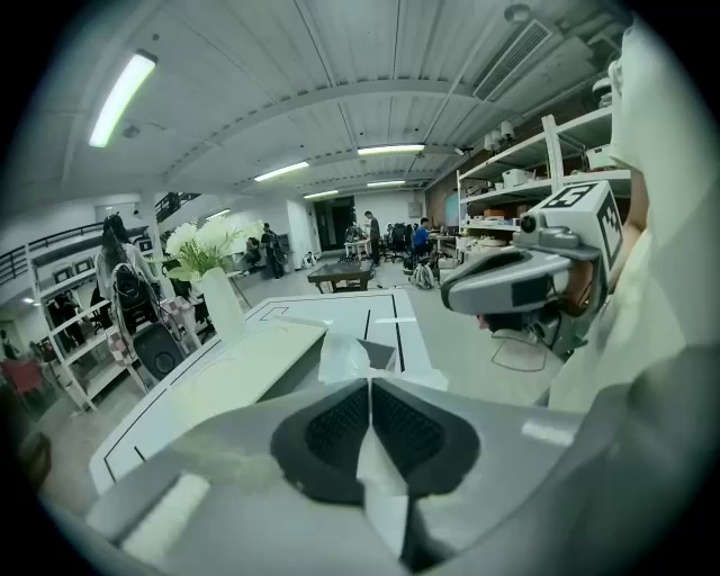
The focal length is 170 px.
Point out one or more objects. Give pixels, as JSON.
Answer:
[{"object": "wrap", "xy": [341, 359]}]

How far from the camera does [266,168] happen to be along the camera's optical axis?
9.502 feet

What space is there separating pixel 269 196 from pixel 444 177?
15.748ft

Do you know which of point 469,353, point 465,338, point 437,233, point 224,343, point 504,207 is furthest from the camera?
point 437,233

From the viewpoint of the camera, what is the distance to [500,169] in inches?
59.47

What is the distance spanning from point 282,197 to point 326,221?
1.43 m

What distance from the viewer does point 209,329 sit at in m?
1.81

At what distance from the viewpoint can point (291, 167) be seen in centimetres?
260.4

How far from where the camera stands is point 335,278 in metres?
1.62

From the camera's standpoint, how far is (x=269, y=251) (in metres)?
4.09

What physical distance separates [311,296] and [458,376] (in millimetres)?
1127

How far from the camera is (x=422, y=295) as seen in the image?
7.962 ft

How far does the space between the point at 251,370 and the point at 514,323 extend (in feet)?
1.06

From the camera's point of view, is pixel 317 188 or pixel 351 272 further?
pixel 317 188

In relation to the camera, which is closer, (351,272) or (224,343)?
(224,343)

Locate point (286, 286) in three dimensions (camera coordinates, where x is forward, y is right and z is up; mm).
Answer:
(3541, -1694, 114)

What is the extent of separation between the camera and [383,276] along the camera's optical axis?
3.54m

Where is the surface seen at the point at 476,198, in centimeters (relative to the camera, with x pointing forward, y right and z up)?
(194.7, 157.7, 130.3)
